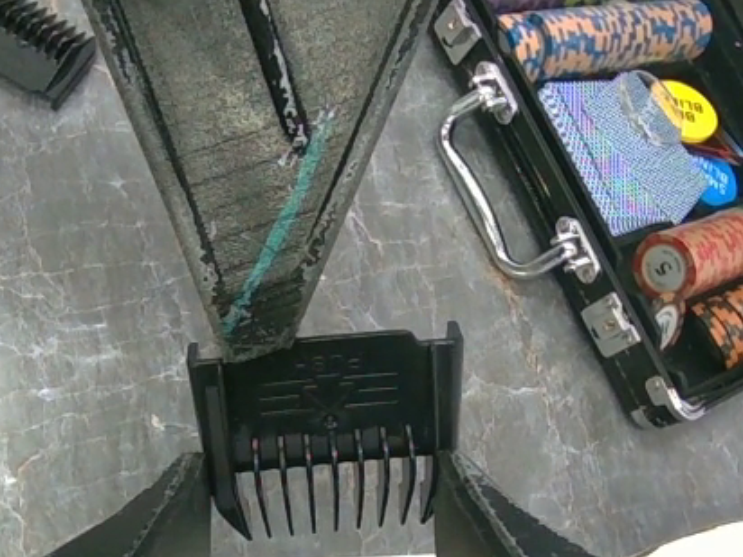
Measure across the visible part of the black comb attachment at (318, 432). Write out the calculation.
Physical size ≈ 4.6 cm
Edge pixels: (202, 443), (457, 421)
Apparent size = √((457 − 202)² + (443 − 421)²) = 256 px
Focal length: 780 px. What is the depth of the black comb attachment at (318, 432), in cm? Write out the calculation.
Depth = focal length × physical size / apparent size = 780 × 4.6 / 256 = 14.0 cm
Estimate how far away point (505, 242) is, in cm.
42.1
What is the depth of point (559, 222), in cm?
39.8
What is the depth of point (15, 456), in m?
0.285
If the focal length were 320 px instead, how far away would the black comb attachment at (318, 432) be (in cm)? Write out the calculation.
Depth = focal length × physical size / apparent size = 320 × 4.6 / 256 = 5.8 cm
